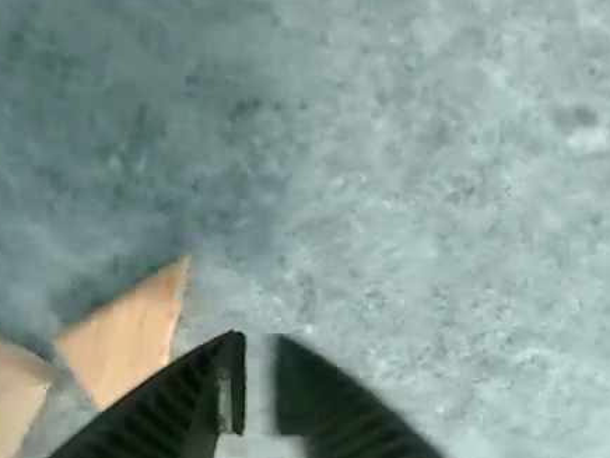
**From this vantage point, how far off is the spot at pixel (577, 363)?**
15.7 cm.

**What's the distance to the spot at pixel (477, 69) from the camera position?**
14.2 cm.

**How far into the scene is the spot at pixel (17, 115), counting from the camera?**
13.3 cm.

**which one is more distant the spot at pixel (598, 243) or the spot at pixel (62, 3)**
The spot at pixel (598, 243).

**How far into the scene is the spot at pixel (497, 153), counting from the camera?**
14.6 cm.

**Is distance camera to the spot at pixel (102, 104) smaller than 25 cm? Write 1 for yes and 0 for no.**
1

